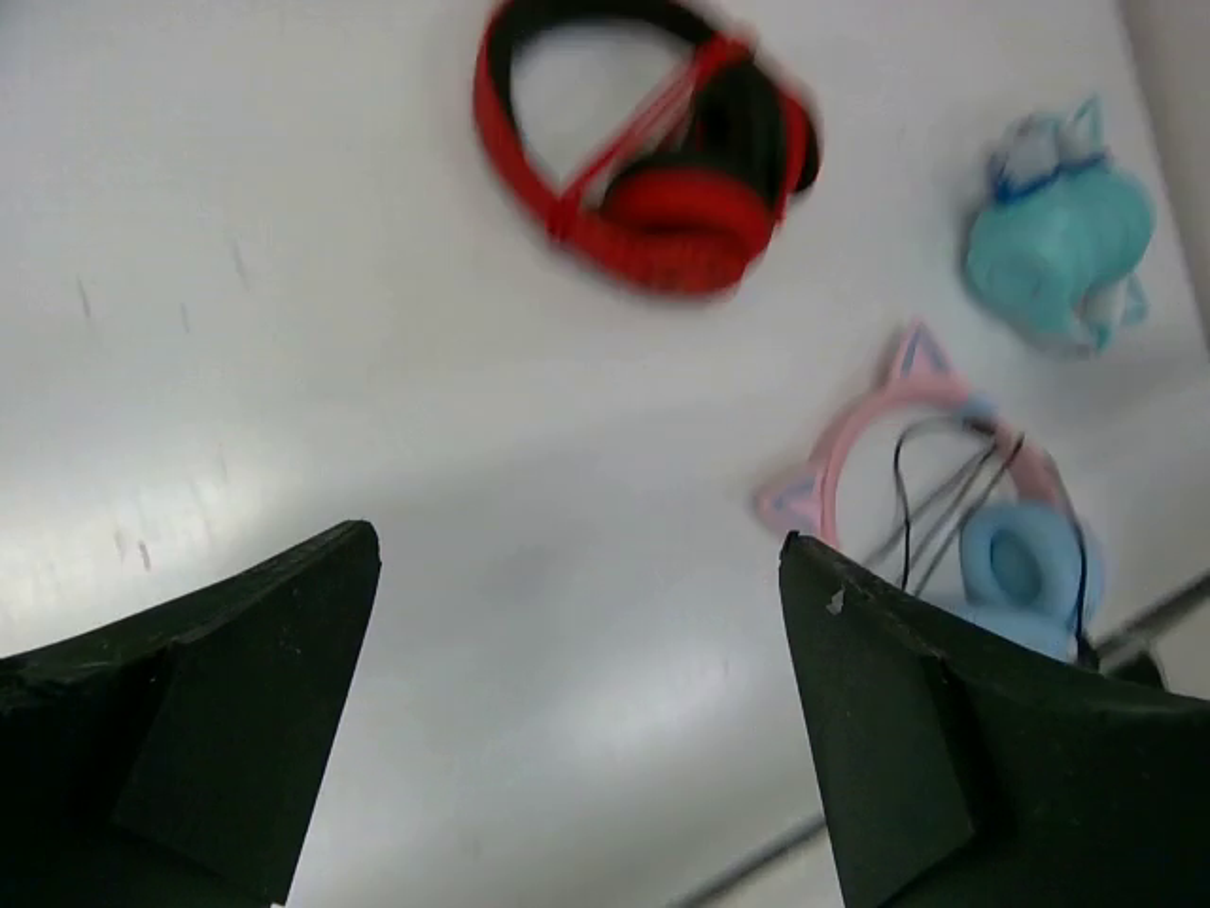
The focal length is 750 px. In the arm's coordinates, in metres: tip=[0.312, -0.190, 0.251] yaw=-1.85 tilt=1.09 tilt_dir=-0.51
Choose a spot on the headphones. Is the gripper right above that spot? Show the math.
Headphones: at (691, 209)
Going straight down, the gripper lands at: (399, 565)
Error right in the image ≈ 0.116 m
Error up in the image ≈ 0.172 m
Image right, in the arm's axes = (cos(yaw), sin(yaw)) = (cos(-1.85), sin(-1.85)) = (-0.276, -0.961)
Image up, in the arm's axes = (-sin(yaw), cos(yaw)) = (0.961, -0.276)
Move = error right × image right + error up × image up = 0.116 × (-0.276, -0.961) + 0.172 × (0.961, -0.276) = (0.133, -0.159) m
Goal = tip + move = (0.312, -0.190) + (0.133, -0.159) = (0.445, -0.349) m
Length of the move = √(0.133² + (-0.159)²) = 0.207 m
Lined up (within 0.02 m)? 0.207 ≥ 0.02, so no
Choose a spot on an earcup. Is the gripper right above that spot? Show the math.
Earcup: at (1023, 562)
Going straight down, the gripper lands at: (399, 565)
Error right in the image ≈ 0.379 m
Error up in the image ≈ 0.007 m
Image right, in the arm's axes = (cos(yaw), sin(yaw)) = (cos(-1.85), sin(-1.85)) = (-0.276, -0.961)
Image up, in the arm's axes = (-sin(yaw), cos(yaw)) = (0.961, -0.276)
Move = error right × image right + error up × image up = 0.379 × (-0.276, -0.961) + 0.007 × (0.961, -0.276) = (-0.098, -0.366) m
Goal = tip + move = (0.312, -0.190) + (-0.098, -0.366) = (0.214, -0.556) m
Length of the move = √((-0.098)² + (-0.366)²) = 0.379 m
Lined up (within 0.02 m)? 0.379 ≥ 0.02, so no
